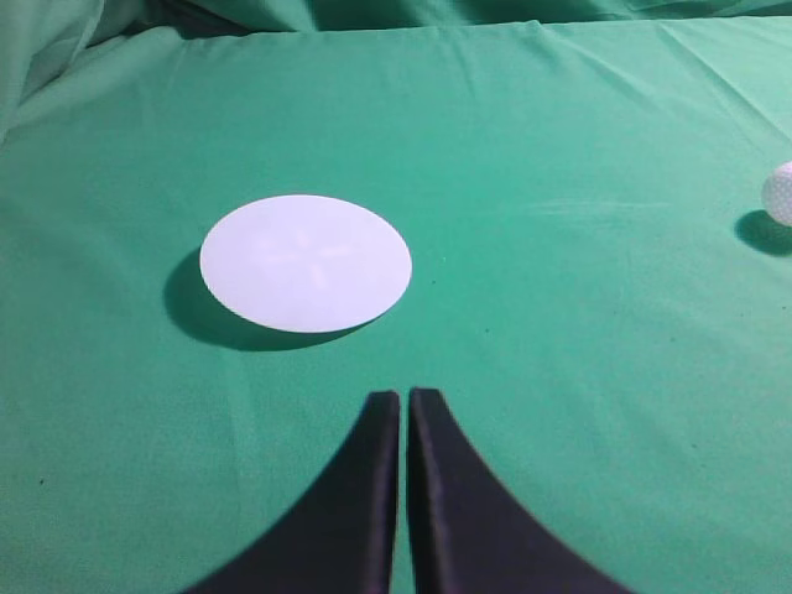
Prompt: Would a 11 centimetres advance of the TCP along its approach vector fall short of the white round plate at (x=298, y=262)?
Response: yes

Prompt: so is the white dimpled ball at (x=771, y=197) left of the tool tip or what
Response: no

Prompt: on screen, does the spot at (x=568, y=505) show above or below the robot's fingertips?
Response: The spot at (x=568, y=505) appears below the robot's fingertips in the 2D image.

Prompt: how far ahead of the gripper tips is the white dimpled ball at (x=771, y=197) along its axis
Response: Something like 25.8 centimetres.

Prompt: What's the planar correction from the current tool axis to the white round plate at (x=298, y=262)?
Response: Go 5.9 centimetres to the left and 4.3 centimetres down.

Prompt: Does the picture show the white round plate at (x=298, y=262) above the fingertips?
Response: Yes.

